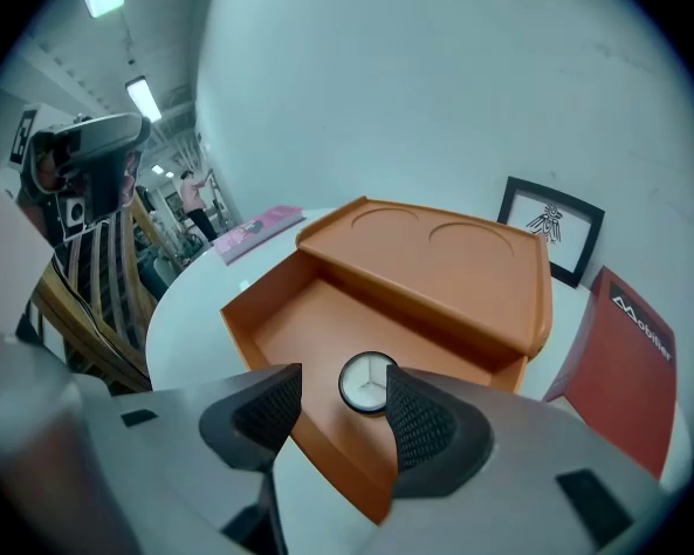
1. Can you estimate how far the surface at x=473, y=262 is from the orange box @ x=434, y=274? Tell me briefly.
Somewhere around 3.9 centimeters.
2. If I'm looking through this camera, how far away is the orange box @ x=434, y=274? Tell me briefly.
About 13.3 centimeters.
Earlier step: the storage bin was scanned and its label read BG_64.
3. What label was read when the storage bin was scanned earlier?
The label read BG_64.
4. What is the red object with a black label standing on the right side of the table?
It looks like a thick red book or a box with a title on its spine.
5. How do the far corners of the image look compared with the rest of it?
The corners are dark, as is typical of a wide fisheye lens.
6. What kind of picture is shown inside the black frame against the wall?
It is a black line drawing of a figure on a white background.
